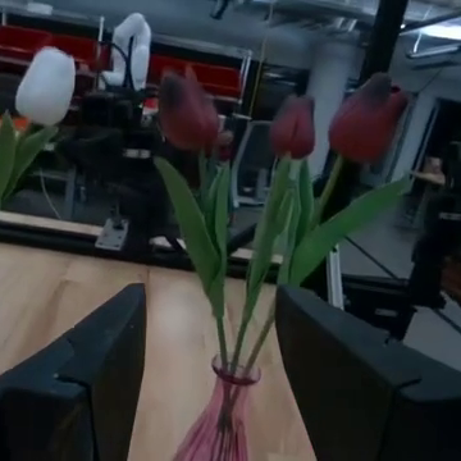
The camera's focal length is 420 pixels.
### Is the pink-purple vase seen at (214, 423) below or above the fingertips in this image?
The pink-purple vase seen at (214, 423) appears below the fingertips in the image.

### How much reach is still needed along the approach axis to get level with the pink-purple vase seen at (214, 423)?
Approximately 5.5 inches.

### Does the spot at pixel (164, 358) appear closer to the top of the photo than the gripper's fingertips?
No.

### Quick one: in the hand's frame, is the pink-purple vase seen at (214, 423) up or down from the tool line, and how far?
6.9 inches down in the wrist view.

